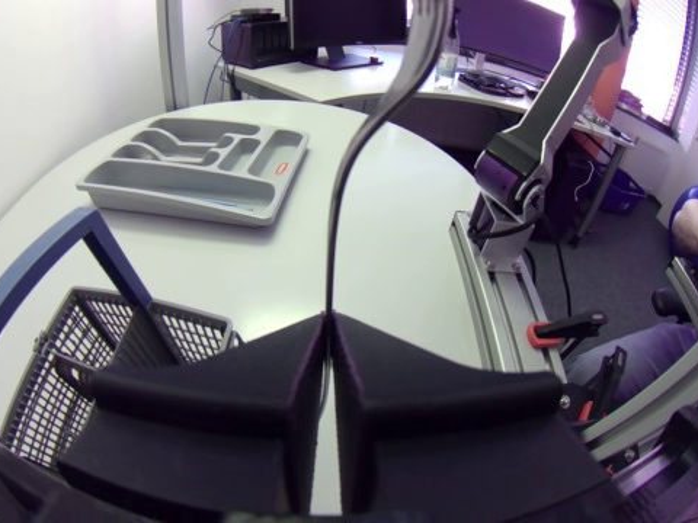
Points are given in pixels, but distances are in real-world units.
what is distance between the point at (x=352, y=183) and the point at (x=489, y=16)
Write numbers in words.
one hundred fifty centimetres
Compute the norm of the vector from the point at (x=423, y=119) to the point at (x=582, y=308). Write numbers in words.
one hundred fifty-one centimetres
what is distance of the point at (x=352, y=183) to the camera
Write numbers in words.
fifty-five centimetres
Which is closer to the camera if you compare the point at (x=489, y=16) and the point at (x=607, y=285)?
the point at (x=489, y=16)
does the point at (x=582, y=308) sit further than 230 centimetres away from the lens
no
How much is the distance from the point at (x=566, y=185) to the point at (x=261, y=240)? Write numbers in words.
one hundred fifty-four centimetres
How far from the camera would you say the point at (x=566, y=185) is? Write numbers in words.
one hundred thirty-four centimetres
